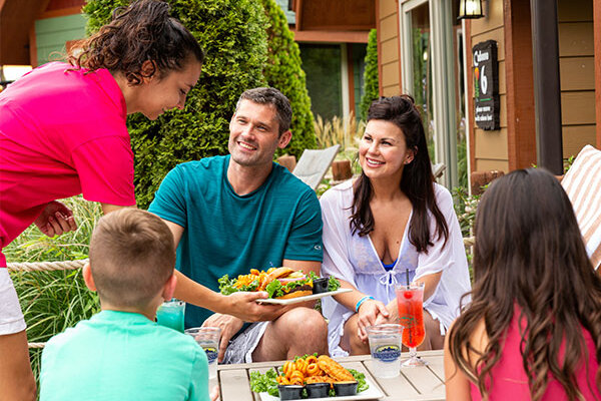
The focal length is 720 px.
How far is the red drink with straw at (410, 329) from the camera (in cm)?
237.1
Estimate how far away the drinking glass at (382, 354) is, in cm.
224.4
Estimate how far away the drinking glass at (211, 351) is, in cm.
217.2
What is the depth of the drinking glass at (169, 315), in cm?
225.4
